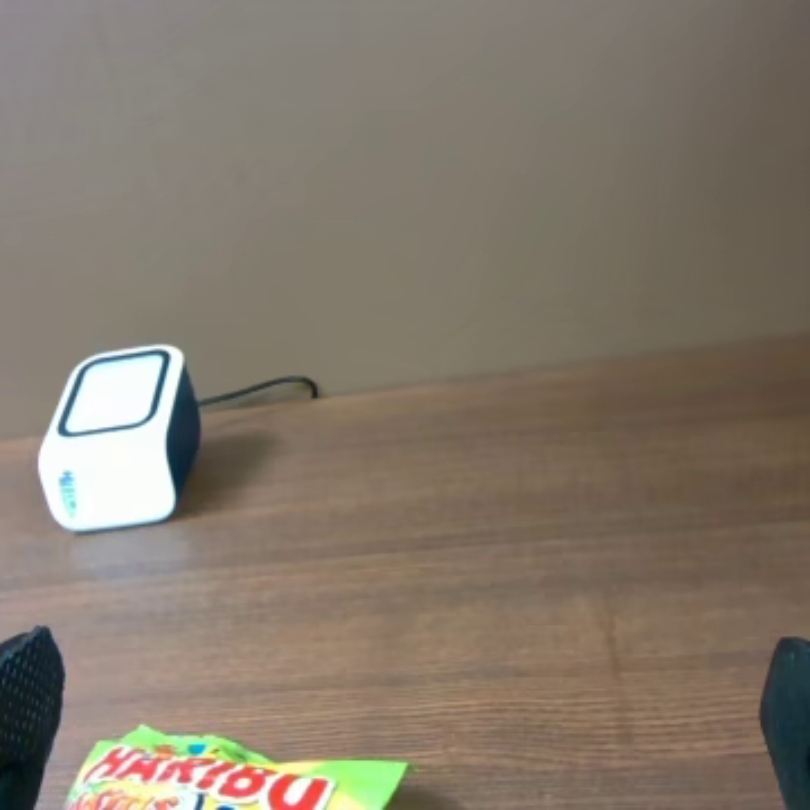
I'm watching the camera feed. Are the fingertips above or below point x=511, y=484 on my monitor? below
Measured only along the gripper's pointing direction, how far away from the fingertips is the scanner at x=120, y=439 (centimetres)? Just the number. 35.6
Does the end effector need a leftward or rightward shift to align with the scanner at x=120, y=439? left
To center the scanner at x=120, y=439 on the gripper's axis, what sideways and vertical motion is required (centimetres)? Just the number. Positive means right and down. -19.6, 15.2
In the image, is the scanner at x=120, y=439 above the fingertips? yes
